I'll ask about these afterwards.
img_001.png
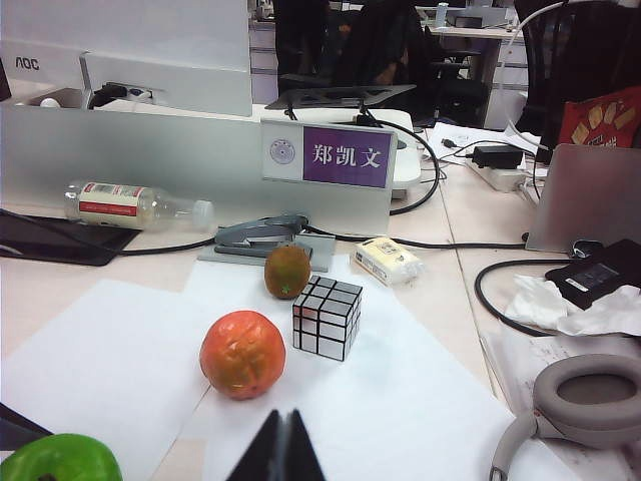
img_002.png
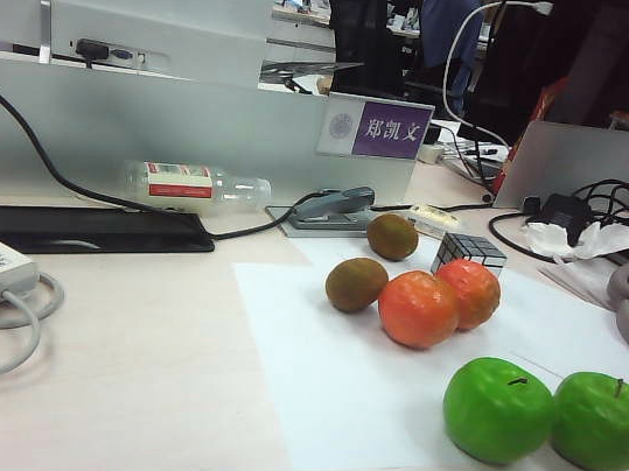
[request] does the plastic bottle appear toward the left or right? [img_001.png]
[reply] left
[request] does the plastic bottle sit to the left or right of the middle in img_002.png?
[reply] left
